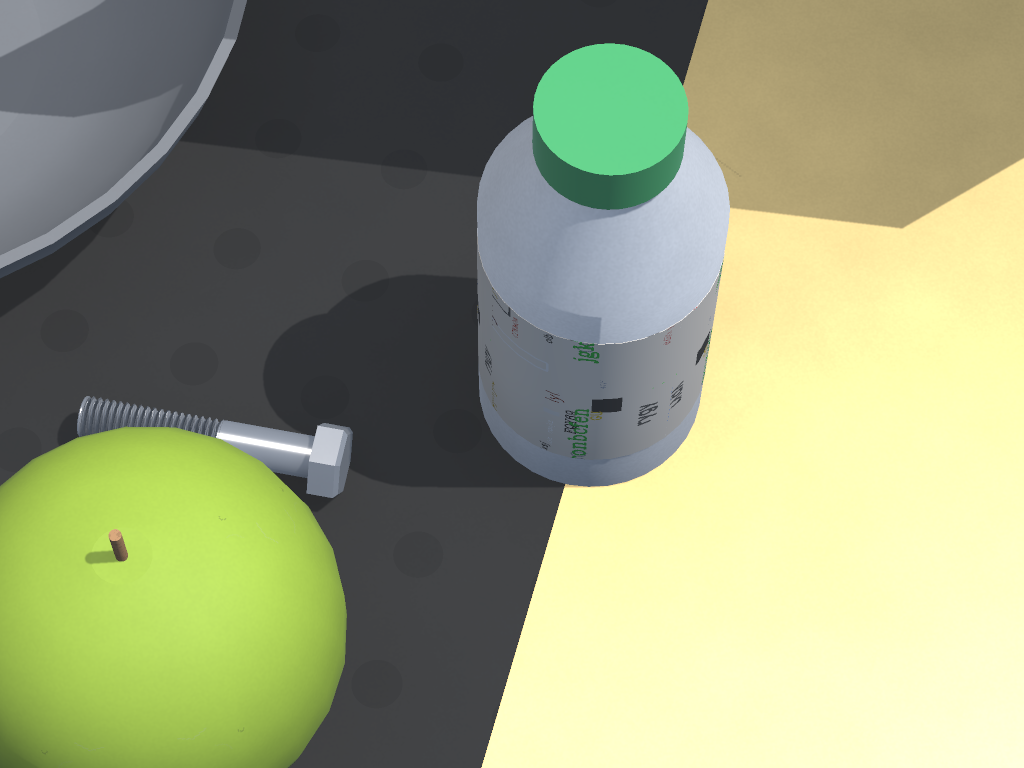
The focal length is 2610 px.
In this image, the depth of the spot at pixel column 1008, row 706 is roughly 22.7 inches.
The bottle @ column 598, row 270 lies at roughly 20.4 inches from the camera.
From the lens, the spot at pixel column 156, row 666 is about 19.8 inches away.
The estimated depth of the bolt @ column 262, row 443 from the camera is 23.2 inches.
